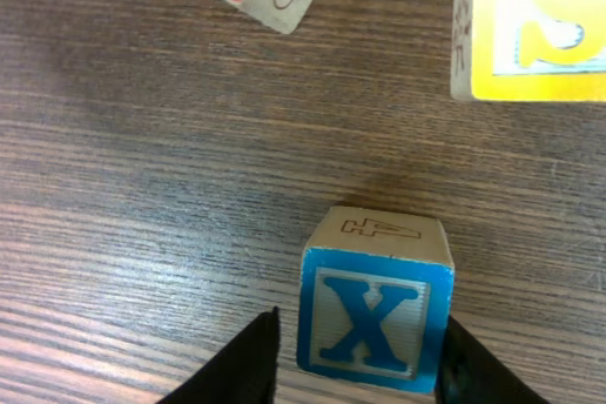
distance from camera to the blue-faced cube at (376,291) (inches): 3
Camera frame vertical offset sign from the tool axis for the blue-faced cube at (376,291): up
